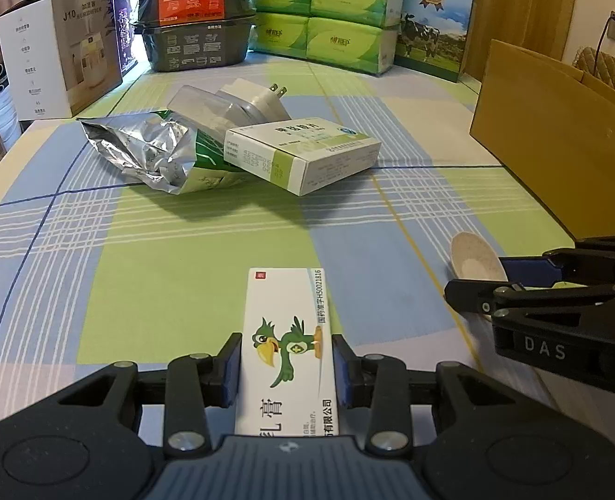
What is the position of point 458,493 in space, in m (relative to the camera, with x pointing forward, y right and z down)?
(0.043, 0.026, 0.040)

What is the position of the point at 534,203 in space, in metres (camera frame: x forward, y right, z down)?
(0.296, 0.232, -0.048)

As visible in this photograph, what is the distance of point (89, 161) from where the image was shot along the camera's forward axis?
0.295 meters

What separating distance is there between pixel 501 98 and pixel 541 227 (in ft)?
0.500

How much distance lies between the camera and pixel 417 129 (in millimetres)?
379

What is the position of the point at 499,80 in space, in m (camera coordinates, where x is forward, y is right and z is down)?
(0.309, 0.215, -0.188)

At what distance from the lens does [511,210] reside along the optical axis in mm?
281

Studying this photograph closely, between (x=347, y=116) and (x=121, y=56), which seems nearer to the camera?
(x=347, y=116)

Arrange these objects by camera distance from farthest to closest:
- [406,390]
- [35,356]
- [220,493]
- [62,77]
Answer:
[62,77] → [35,356] → [406,390] → [220,493]

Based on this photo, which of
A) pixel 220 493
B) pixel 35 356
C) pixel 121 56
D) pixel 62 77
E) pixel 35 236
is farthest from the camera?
pixel 121 56

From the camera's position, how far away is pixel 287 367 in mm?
133

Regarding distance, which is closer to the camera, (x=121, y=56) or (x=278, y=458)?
(x=278, y=458)

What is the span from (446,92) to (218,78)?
0.363m

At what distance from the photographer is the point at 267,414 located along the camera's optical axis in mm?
120

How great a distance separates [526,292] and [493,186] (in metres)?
0.209

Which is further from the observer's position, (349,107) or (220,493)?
(349,107)

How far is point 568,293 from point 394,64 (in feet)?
1.983

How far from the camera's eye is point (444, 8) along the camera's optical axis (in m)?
0.468

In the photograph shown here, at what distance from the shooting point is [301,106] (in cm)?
39.5

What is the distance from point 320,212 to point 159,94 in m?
0.329

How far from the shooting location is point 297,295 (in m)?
0.159

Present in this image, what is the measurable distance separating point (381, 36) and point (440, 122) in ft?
0.612

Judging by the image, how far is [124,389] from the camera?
7.5cm
